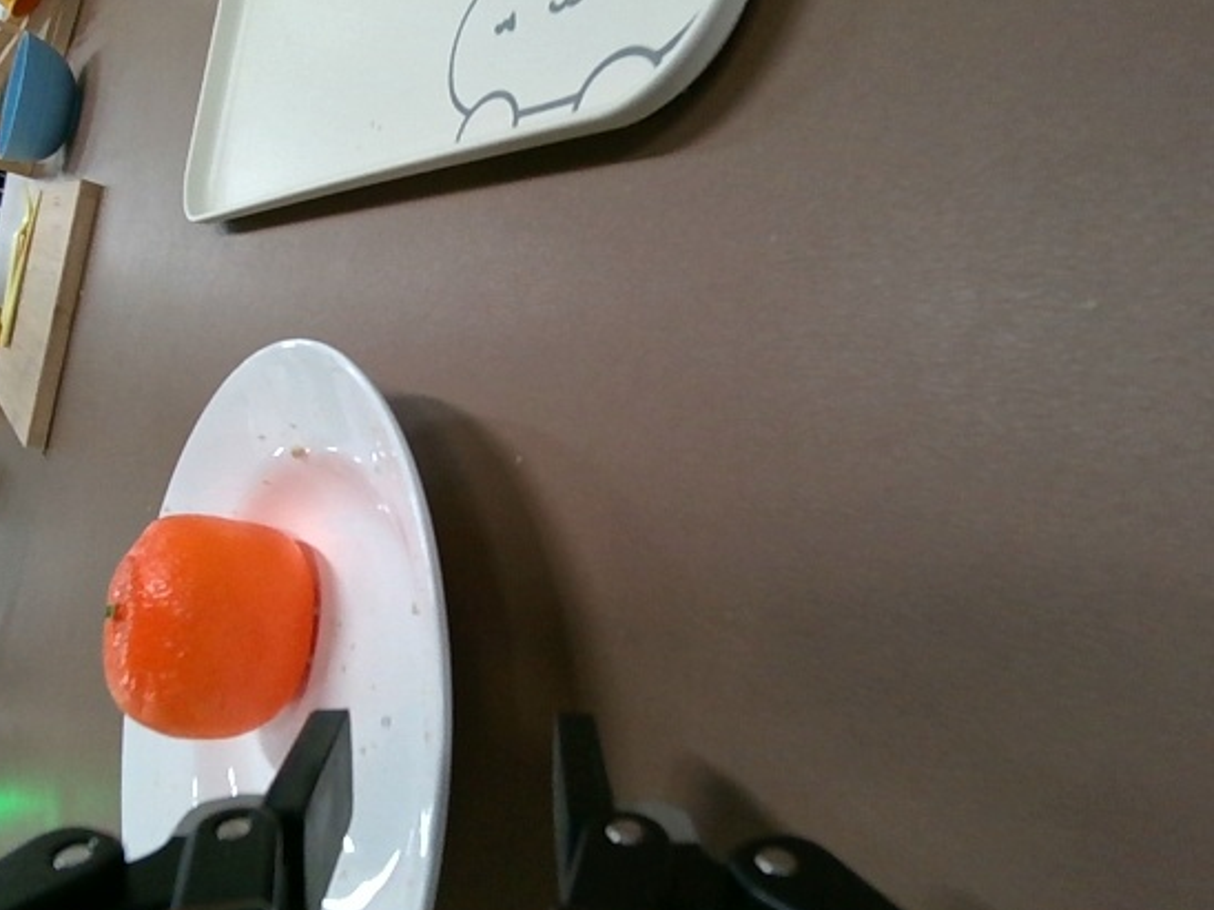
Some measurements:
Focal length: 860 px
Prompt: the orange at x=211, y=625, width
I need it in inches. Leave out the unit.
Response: 2.6

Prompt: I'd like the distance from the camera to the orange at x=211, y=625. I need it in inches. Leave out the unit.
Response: 10.3

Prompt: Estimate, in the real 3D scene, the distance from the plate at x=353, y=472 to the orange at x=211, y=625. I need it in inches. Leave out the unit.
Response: 2.5

